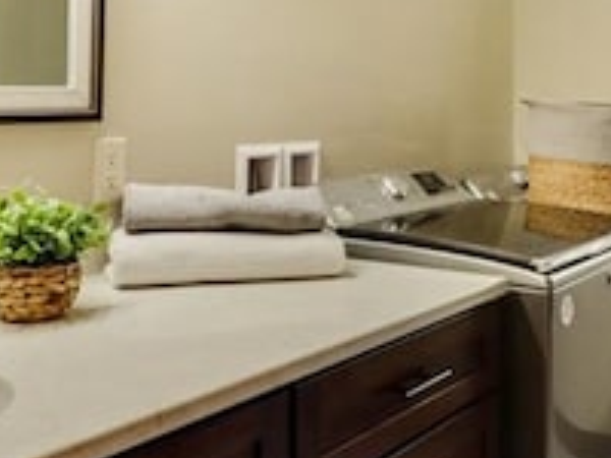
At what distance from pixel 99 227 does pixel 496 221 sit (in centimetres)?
101

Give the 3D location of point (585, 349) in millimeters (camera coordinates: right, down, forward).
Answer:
(549, 231, 1769)

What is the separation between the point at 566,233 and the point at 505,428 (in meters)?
0.49

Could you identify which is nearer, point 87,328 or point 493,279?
point 87,328

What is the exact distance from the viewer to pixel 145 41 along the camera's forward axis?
6.04 feet

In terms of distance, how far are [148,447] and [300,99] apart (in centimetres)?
133

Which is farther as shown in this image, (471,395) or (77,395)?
(471,395)

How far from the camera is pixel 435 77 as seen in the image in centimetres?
271

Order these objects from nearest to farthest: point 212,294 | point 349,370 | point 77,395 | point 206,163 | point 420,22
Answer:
point 77,395, point 349,370, point 212,294, point 206,163, point 420,22

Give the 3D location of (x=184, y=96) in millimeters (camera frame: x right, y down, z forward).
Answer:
(-251, -288, 1937)

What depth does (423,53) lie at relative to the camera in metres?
2.66

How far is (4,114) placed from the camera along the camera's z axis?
1581 mm

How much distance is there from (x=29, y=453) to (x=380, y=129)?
5.68ft

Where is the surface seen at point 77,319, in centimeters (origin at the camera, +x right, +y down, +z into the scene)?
(-34, 13, 143)

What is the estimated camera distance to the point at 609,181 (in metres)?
2.30

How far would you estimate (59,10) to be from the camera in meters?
1.65

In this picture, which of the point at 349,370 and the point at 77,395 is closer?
the point at 77,395

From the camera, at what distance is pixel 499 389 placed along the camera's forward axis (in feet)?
5.53

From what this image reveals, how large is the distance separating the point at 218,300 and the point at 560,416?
673 millimetres

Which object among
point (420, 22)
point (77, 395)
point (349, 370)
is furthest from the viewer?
point (420, 22)

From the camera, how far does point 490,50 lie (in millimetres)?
2967

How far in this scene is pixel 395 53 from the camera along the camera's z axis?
8.35 feet

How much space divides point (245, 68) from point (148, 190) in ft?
1.64
